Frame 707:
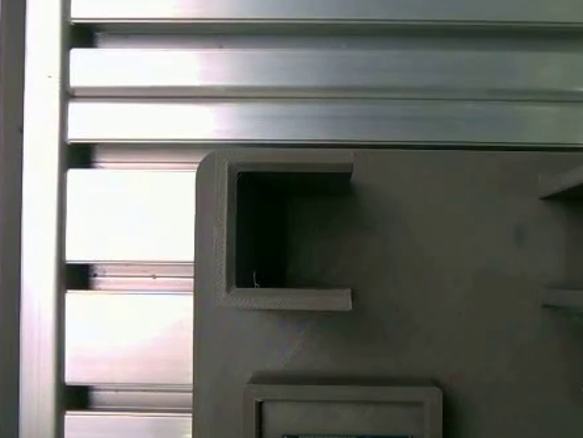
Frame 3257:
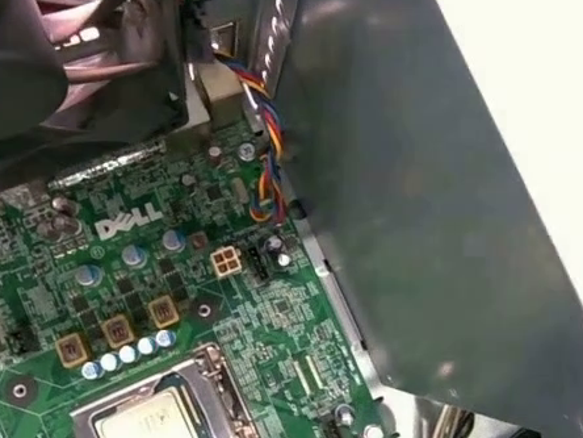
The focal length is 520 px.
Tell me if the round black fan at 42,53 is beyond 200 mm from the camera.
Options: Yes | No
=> No
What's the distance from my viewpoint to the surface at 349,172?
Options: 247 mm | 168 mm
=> 168 mm
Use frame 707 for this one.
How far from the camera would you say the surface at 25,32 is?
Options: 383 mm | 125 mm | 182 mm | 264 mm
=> 182 mm
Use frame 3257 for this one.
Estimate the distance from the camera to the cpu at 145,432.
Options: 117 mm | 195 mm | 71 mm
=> 195 mm
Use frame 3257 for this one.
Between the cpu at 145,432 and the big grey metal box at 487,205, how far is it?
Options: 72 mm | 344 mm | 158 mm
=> 158 mm
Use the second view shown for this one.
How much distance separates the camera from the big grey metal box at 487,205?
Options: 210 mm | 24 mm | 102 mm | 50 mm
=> 102 mm
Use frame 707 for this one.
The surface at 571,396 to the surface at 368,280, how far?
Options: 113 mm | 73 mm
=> 73 mm
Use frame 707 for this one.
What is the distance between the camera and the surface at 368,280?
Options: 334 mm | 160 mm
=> 160 mm
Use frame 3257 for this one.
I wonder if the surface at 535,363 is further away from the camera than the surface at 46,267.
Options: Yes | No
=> No
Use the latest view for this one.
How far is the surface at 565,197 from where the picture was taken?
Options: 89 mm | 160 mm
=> 89 mm
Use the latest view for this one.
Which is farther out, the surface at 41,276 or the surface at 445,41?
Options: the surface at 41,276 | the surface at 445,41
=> the surface at 41,276
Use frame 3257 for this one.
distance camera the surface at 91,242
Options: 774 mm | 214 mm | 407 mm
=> 214 mm
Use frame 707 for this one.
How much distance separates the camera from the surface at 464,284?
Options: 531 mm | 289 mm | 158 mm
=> 158 mm
